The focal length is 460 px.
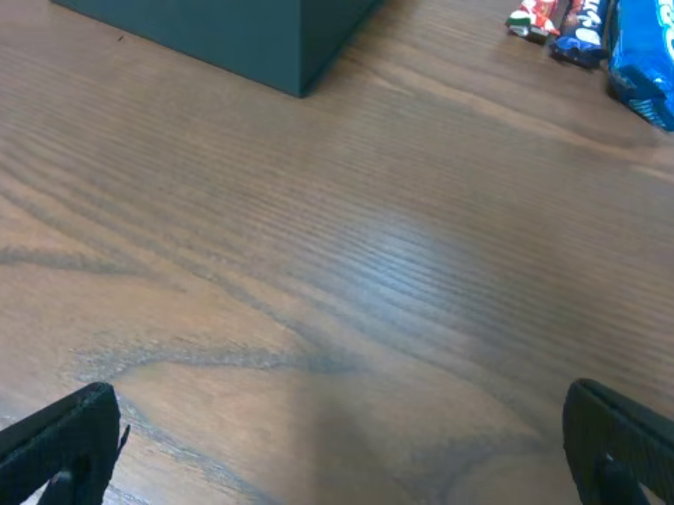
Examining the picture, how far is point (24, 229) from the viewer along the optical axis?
8.50 inches

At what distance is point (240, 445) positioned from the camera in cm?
17.5

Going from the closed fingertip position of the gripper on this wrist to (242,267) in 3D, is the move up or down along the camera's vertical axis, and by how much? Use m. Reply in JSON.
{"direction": "up", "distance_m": 0.027}

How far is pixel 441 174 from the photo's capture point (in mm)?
258

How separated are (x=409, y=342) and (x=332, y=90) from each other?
170 millimetres

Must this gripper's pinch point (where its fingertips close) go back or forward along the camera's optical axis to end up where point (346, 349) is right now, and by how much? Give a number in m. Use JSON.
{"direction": "forward", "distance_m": 0.104}

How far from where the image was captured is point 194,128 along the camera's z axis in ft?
0.851

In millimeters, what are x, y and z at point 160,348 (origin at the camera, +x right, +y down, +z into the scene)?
(-75, 41, 192)

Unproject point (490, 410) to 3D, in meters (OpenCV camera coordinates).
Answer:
(0.064, 0.066, 0.191)

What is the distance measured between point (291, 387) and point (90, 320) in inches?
3.62

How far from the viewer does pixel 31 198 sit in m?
0.225

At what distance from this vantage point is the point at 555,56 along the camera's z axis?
32.8cm

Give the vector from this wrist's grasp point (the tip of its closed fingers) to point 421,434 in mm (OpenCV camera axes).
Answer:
(35, 39, 88)

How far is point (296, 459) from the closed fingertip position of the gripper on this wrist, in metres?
0.092

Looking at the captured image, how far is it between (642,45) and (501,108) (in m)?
0.090

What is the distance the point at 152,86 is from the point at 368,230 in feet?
0.534

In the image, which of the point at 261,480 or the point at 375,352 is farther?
the point at 375,352

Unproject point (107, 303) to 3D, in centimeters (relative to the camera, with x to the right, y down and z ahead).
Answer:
(-10.2, 2.3, 20.0)

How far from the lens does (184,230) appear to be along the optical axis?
8.80 inches

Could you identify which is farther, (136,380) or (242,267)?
(242,267)

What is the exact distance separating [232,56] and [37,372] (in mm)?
200

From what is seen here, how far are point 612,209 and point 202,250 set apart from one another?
224 millimetres

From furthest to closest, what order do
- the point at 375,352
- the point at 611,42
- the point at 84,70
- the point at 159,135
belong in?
1. the point at 611,42
2. the point at 84,70
3. the point at 159,135
4. the point at 375,352

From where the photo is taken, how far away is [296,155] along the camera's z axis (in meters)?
0.256

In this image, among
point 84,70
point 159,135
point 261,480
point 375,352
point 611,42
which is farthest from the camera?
point 611,42

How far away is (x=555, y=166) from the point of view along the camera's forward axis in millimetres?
269

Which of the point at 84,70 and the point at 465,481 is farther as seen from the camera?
the point at 84,70
